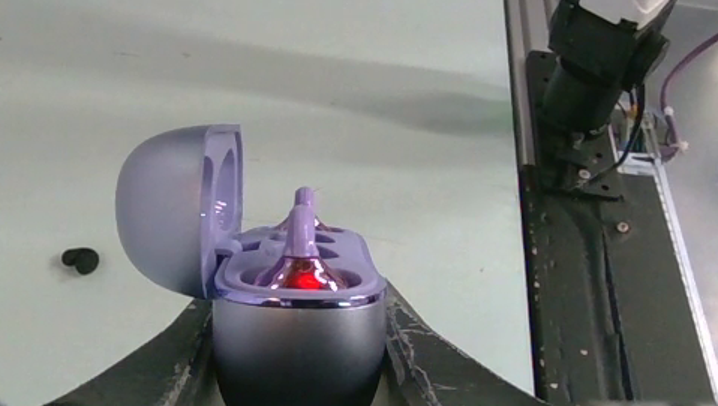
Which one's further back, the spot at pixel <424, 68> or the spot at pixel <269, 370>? spot at pixel <424, 68>
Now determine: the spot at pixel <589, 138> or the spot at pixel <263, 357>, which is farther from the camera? spot at pixel <589, 138>
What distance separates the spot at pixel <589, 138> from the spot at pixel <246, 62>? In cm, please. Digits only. 33.7
